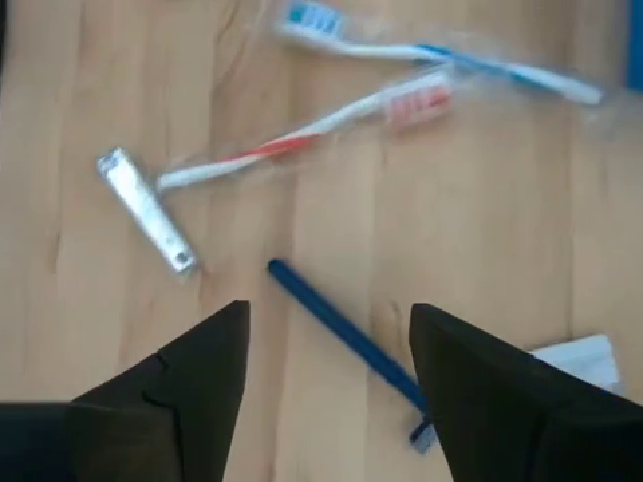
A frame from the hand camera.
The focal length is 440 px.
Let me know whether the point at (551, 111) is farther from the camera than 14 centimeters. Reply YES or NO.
YES
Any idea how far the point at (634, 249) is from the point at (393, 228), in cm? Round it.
11 centimeters
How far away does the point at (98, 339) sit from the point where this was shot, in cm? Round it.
24 centimeters
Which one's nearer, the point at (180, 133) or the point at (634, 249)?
the point at (634, 249)
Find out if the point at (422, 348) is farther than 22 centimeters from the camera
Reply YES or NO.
NO
